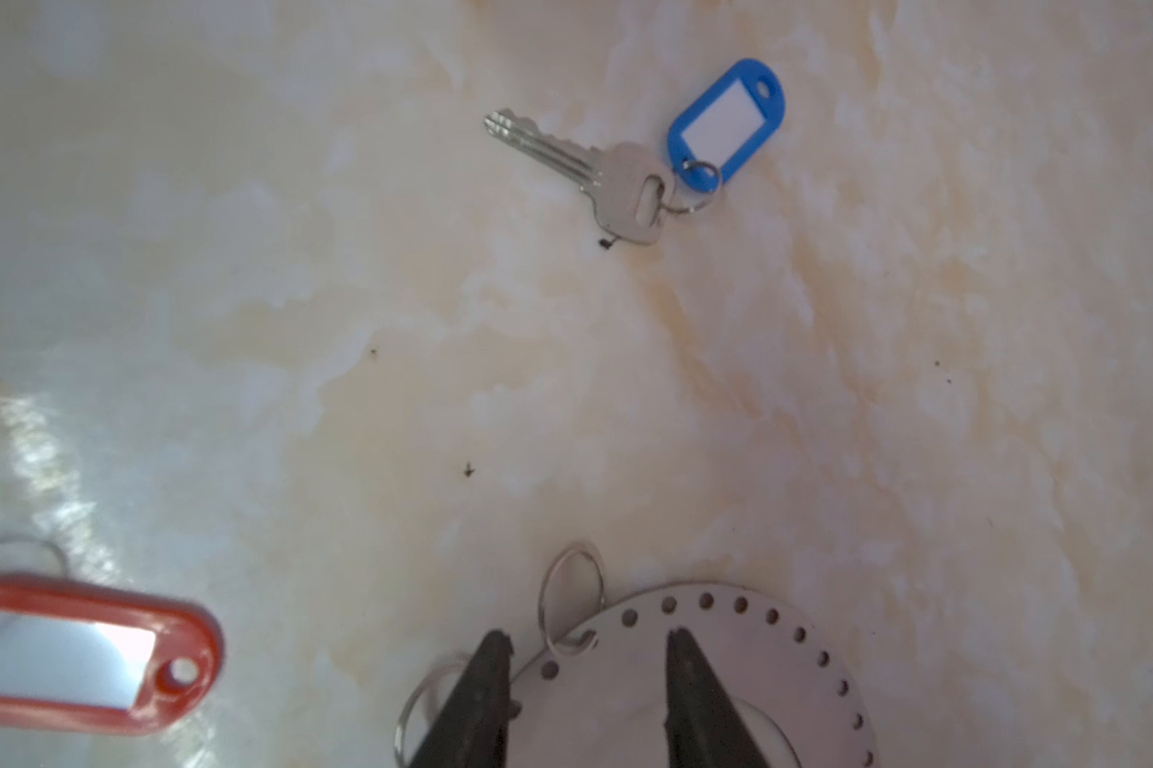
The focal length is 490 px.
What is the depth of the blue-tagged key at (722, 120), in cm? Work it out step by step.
True size ≈ 2.2 cm
Edges: (699, 97), (754, 152)
Size in the image = √((754 - 699)² + (152 - 97)²) = 78 px
Depth = focal length · true size / size in the image = 490 · 2.2 / 78 = 13.8 cm
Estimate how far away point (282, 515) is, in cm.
10.7
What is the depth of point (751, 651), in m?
0.139
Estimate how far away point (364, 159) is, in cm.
11.7
